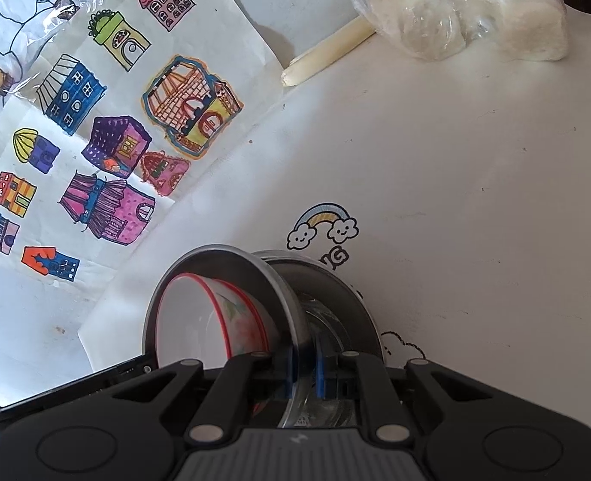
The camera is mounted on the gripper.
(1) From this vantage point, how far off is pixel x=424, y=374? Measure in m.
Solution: It's roughly 0.08 m from the lens.
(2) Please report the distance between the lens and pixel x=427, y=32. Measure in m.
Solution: It's 0.22 m away.
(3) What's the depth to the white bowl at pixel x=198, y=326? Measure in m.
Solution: Estimated at 0.15 m.
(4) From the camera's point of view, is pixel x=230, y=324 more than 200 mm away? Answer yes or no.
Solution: No
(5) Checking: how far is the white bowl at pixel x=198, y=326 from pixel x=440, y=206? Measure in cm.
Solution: Approximately 17 cm.
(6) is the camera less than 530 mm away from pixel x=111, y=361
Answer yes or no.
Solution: Yes
